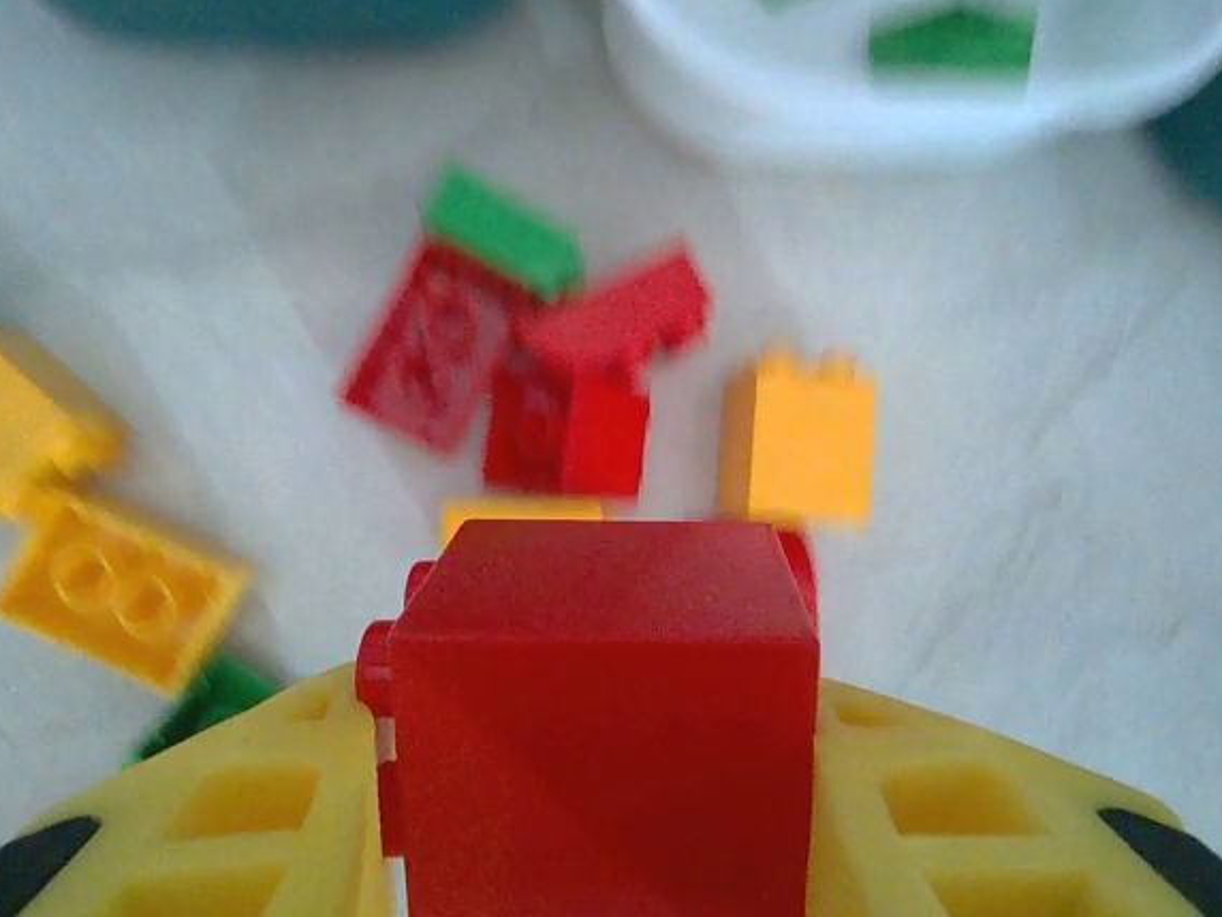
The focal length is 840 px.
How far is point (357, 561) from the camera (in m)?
0.23
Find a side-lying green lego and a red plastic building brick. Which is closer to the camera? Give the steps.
Side-lying green lego: pixel (488, 223), depth ≈ 20.6 cm
Red plastic building brick: pixel (607, 680), depth ≈ 6.4 cm
Comparison: 6.4 < 20.6
Answer: red plastic building brick
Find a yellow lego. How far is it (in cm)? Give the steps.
Pixel: (797, 452)
Opposite edges: (793, 523), (801, 365)
Apparent size = √((801 − 793)² + (523 − 365)²) = 158 px
Real size ≈ 4.0 cm
Distance from the camera = focal length × real size ÷ apparent size = 840 × 4.0 ÷ 158 = 21.3 cm
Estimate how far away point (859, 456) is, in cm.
21.0
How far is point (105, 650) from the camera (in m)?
0.20
